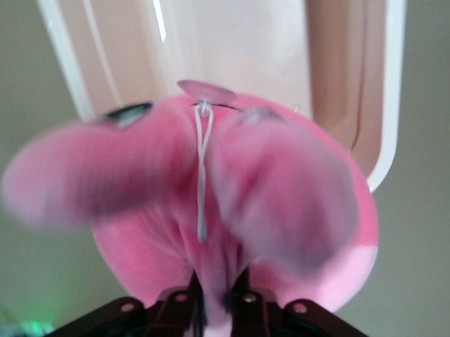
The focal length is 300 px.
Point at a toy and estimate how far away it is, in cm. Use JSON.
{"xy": [217, 183], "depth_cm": 13.6}
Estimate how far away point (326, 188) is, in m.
0.138
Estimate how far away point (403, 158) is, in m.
0.380
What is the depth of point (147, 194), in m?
0.137
